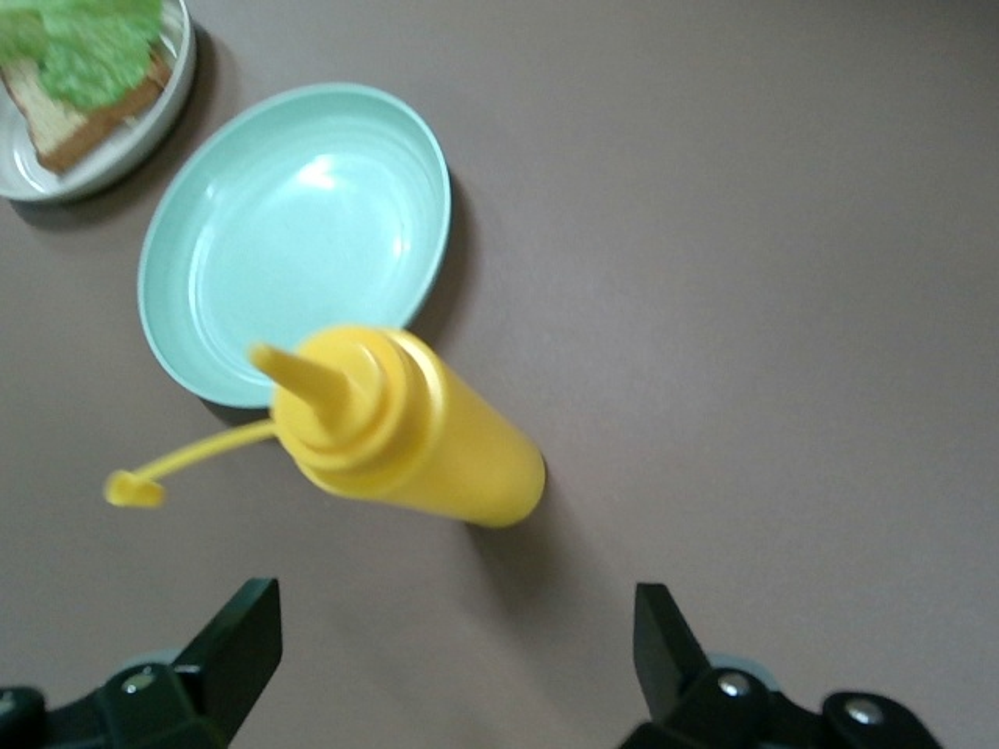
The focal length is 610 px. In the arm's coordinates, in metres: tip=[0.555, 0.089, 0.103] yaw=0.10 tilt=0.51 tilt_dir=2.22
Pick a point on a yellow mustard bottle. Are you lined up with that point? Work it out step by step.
Yellow mustard bottle: pixel (376, 420)
Where the gripper would land: (548, 587)
Offset right in the picture ≈ -0.010 m
Offset up in the picture ≈ 0.041 m
Picture right, in the arm's axes = (cos(yaw), sin(yaw)) = (cos(0.10), sin(0.10)) = (0.995, 0.100)
Picture up, in the arm's axes = (-sin(yaw), cos(yaw)) = (-0.100, 0.995)
Move = offset right × picture right + offset up × picture up = -0.010 × (0.995, 0.100) + 0.041 × (-0.100, 0.995) = (-0.014, 0.040) m
Goal = tip + move = (0.555, 0.089) + (-0.014, 0.040) = (0.541, 0.129) m
Distance to move = √((-0.014)² + 0.040²) = 0.042 m
Lined up (within 0.02 m)? 0.042 ≥ 0.02, so no
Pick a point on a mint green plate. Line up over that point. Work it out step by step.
Mint green plate: pixel (303, 222)
Where the gripper would land: (548, 587)
Offset right in the picture ≈ -0.141 m
Offset up in the picture ≈ 0.208 m
Picture right, in the arm's axes = (cos(yaw), sin(yaw)) = (cos(0.10), sin(0.10)) = (0.995, 0.100)
Picture up, in the arm's axes = (-sin(yaw), cos(yaw)) = (-0.100, 0.995)
Move = offset right × picture right + offset up × picture up = -0.141 × (0.995, 0.100) + 0.208 × (-0.100, 0.995) = (-0.161, 0.193) m
Goal = tip + move = (0.555, 0.089) + (-0.161, 0.193) = (0.394, 0.282) m
Distance to move = √((-0.161)² + 0.193²) = 0.251 m
Lined up already (within 0.02 m)? 0.251 ≥ 0.02, so no
